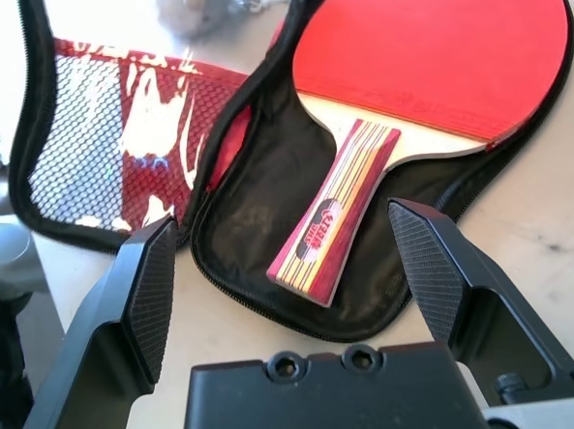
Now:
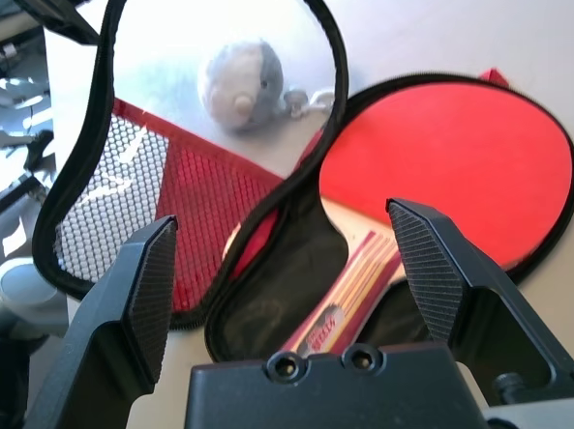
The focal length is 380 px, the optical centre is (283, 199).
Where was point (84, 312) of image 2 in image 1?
on the gripper
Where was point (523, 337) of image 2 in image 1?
on the gripper
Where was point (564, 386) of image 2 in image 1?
on the gripper
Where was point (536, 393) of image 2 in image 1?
on the gripper
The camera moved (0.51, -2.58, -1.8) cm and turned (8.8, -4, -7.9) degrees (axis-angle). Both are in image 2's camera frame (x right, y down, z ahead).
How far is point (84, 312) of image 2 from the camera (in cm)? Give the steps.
Match in image 1: it moves with the camera, so can't triangulate
Estimated depth ≈ 8.0 cm
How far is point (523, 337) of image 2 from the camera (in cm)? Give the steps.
Match in image 1: it moves with the camera, so can't triangulate
Estimated depth ≈ 6.9 cm
